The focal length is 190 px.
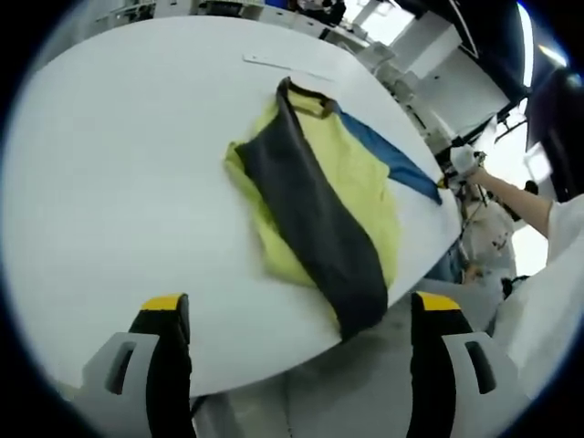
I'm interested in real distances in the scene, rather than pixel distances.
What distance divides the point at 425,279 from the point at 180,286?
41.4 centimetres

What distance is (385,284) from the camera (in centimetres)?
23.7

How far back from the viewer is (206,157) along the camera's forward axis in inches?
8.40

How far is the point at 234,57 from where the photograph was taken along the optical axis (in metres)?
0.337

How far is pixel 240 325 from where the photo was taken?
16.0 cm

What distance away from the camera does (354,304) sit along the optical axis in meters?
0.197

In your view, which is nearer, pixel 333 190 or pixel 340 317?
pixel 340 317

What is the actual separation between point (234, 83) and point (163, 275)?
0.340m

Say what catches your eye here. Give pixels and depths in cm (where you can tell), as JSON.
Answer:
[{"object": "garment", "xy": [319, 214], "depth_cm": 22.0}, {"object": "blue sleeve", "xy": [388, 159], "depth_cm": 39.0}, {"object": "white table", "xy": [109, 182]}]

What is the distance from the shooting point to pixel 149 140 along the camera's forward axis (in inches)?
7.17

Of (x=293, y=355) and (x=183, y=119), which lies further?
(x=183, y=119)

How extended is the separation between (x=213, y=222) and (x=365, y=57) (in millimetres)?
2505

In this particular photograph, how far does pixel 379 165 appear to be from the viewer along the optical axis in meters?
0.341

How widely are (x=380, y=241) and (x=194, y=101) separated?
35.7 cm

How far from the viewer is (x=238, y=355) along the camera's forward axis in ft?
0.476

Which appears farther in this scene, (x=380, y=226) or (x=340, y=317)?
(x=380, y=226)

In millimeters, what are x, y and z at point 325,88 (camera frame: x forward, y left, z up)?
(431, -68, 330)

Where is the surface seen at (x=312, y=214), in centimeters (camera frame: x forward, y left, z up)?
(21.3, -1.4, 0.0)
